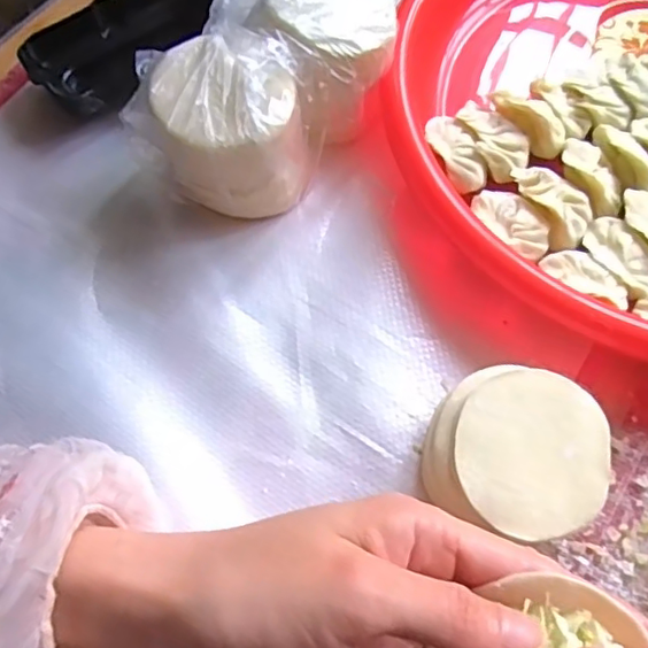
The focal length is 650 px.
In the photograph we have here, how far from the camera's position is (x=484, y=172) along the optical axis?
1.026ft

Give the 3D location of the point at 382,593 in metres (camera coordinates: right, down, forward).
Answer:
(0.016, 0.075, 0.182)

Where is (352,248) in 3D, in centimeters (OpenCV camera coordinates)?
(1.4, -3.7, 31.9)

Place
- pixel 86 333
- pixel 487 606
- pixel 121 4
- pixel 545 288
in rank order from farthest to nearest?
pixel 121 4, pixel 86 333, pixel 545 288, pixel 487 606

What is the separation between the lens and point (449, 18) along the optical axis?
0.36 metres

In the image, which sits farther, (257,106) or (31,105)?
(31,105)

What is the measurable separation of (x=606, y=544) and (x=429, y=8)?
10.92 inches

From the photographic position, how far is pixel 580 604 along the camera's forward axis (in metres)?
0.20

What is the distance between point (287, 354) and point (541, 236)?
126 mm

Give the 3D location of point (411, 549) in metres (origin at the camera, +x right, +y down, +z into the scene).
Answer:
(0.028, 0.071, 0.205)

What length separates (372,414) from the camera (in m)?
0.28

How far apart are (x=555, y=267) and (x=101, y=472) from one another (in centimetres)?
20.3

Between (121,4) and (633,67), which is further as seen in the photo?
(121,4)

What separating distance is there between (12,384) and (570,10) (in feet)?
1.19

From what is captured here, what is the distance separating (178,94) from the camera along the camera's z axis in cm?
27.6

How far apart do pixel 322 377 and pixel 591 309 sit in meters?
0.12

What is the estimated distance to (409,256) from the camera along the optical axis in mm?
317

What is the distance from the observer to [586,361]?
0.29m

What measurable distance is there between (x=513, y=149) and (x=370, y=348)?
0.386 feet

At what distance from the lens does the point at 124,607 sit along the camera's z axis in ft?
0.63

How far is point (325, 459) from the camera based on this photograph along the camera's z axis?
27.3cm

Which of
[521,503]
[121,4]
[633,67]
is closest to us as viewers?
[521,503]
